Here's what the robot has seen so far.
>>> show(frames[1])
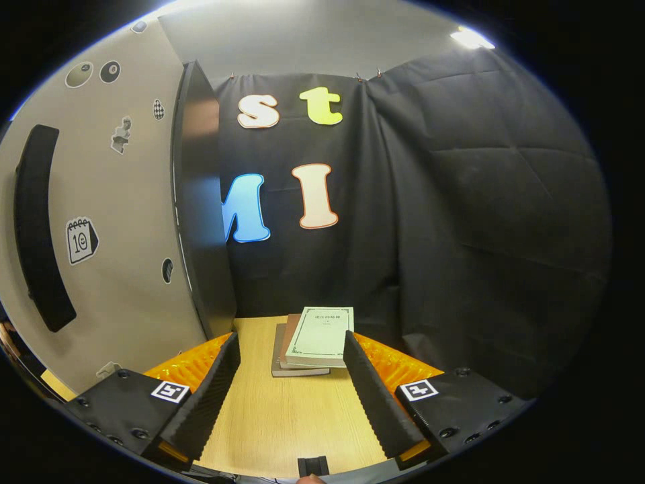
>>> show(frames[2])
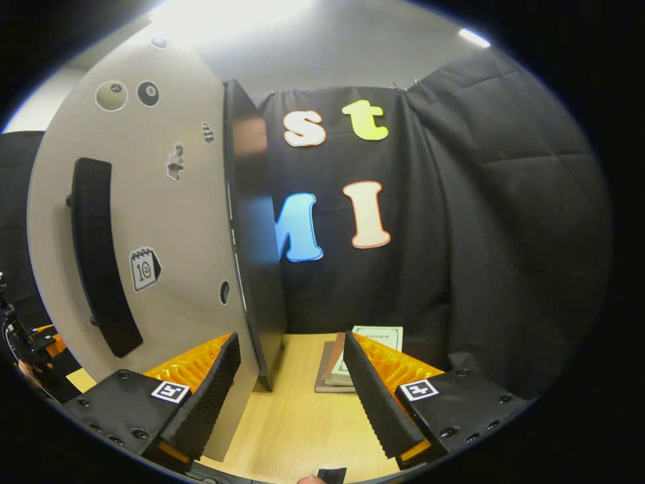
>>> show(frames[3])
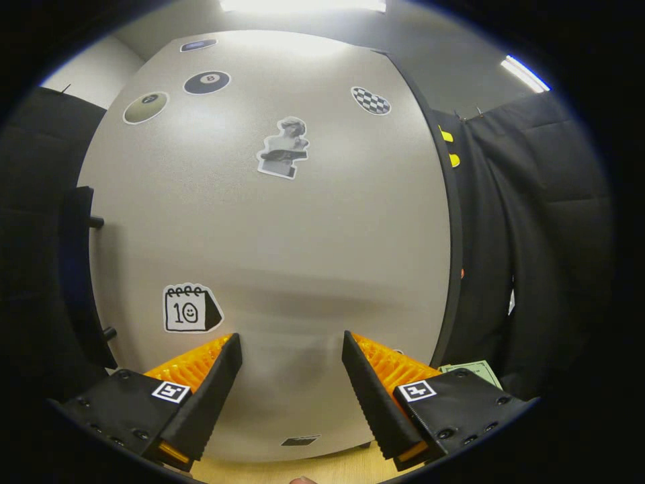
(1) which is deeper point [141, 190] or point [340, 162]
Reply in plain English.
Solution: Point [340, 162], I'd say.
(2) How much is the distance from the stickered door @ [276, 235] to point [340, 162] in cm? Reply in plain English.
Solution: The distance is about 7.8 cm.
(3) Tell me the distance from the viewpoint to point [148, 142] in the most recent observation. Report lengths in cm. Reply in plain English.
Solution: I'd estimate 10.0 cm.
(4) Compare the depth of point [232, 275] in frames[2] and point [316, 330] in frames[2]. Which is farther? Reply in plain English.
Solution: point [316, 330] in frames[2]
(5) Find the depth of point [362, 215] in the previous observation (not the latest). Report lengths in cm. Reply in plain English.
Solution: Somewhere near 85.1 cm.
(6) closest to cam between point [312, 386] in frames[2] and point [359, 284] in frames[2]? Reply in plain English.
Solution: I'd say point [312, 386] in frames[2].
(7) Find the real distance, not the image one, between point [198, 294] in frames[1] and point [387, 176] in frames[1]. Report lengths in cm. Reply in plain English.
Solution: Roughly 80.7 cm.
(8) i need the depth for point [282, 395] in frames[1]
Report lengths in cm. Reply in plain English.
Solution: Roughly 39.2 cm.
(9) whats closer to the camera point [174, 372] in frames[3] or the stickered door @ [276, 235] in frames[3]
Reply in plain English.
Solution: Point [174, 372] in frames[3] is closest.
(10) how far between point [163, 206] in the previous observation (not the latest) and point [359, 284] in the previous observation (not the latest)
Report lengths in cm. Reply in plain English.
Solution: About 78.6 cm apart.
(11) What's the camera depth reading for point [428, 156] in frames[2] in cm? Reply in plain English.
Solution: About 75.9 cm from the camera.
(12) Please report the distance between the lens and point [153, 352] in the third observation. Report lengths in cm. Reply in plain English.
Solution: Point [153, 352] in the third observation sits about 9.8 cm away.
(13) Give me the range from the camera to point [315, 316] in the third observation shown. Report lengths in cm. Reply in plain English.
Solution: Roughly 14.3 cm.
